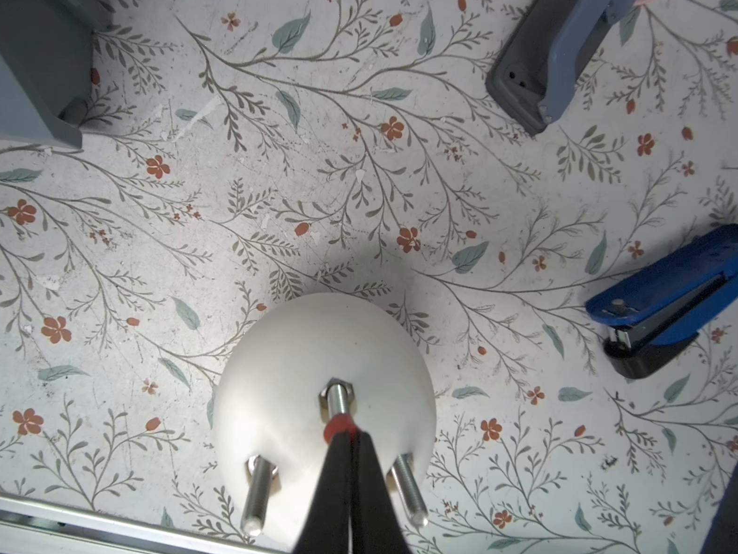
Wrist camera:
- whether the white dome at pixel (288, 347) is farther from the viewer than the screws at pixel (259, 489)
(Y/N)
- Y
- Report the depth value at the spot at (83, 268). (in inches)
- around 7.9 inches
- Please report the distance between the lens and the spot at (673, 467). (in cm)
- around 30.2 centimeters
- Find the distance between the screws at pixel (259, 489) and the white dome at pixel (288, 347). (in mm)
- around 49 millimeters
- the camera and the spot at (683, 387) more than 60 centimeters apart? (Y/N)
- N
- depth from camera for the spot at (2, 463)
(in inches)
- around 8.1 inches
